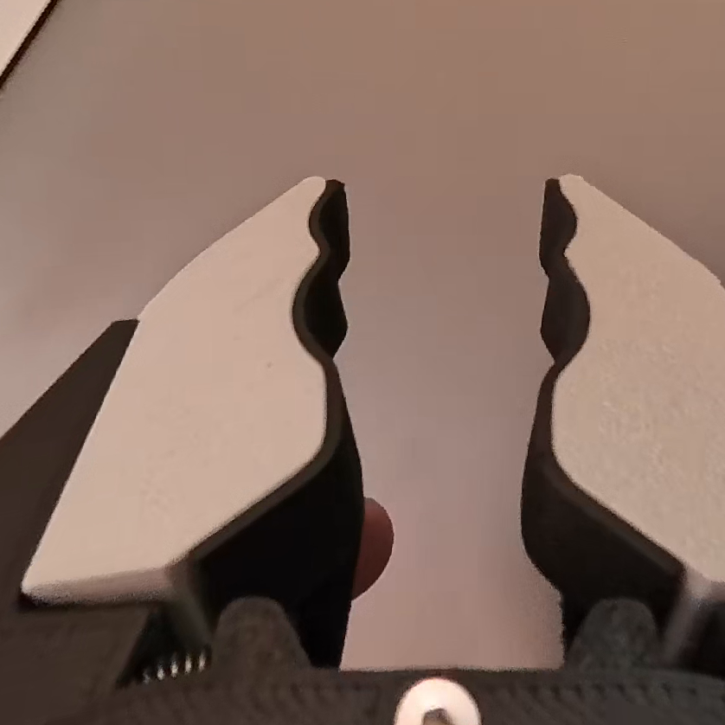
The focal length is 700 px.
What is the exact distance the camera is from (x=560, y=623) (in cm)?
17.5

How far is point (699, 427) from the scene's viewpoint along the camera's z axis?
75mm

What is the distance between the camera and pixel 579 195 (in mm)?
111

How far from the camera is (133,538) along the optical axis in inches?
2.84

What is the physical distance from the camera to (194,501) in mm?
74

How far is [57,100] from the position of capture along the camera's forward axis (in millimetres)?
327

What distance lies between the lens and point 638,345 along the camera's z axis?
84mm

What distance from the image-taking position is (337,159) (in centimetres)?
23.8
